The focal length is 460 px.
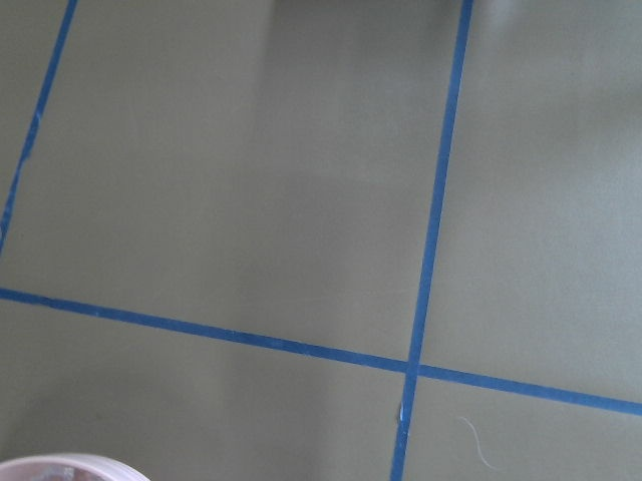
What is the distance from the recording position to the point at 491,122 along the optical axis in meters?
0.437

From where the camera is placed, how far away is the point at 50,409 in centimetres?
41.3

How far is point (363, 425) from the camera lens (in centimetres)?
39.8

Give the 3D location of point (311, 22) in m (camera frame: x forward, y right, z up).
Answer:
(0.464, -0.011, 0.217)

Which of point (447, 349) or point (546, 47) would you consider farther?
point (546, 47)

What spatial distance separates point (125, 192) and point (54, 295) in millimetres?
115

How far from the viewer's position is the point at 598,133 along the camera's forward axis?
43.0 centimetres

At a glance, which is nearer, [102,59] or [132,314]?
[132,314]

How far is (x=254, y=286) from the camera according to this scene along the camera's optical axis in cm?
42.2

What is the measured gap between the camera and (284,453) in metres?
0.397

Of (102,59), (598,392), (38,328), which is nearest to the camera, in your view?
(598,392)

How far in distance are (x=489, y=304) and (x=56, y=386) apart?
15.47 inches

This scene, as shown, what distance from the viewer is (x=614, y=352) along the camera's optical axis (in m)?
0.397

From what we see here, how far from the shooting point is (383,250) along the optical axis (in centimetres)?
42.2

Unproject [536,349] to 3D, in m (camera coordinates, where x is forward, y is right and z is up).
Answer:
(0.401, 0.185, -0.095)

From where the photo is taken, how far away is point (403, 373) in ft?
1.323

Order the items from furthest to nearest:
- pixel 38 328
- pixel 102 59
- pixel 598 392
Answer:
pixel 102 59 > pixel 38 328 > pixel 598 392

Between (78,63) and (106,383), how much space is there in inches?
12.50

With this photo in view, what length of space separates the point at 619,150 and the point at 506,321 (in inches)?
7.54

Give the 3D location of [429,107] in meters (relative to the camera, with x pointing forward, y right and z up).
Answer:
(0.442, 0.103, 0.125)

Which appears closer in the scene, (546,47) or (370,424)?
(370,424)

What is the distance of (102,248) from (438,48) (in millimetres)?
374

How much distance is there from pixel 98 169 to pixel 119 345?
169mm
